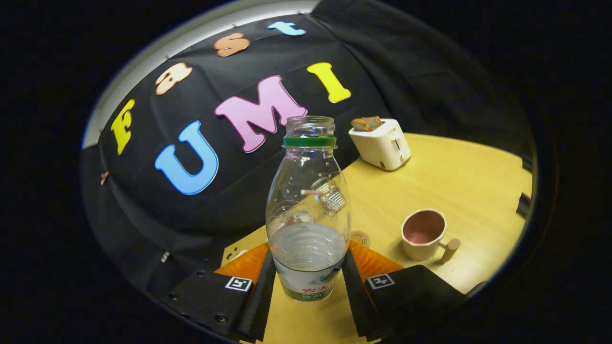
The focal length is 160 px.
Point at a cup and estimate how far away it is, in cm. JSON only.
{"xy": [423, 227], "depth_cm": 23.9}
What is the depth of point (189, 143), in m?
0.530
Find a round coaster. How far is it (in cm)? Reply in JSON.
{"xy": [360, 237], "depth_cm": 36.3}
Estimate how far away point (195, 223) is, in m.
0.592
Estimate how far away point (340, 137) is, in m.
0.777
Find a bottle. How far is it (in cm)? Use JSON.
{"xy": [309, 204], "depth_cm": 9.0}
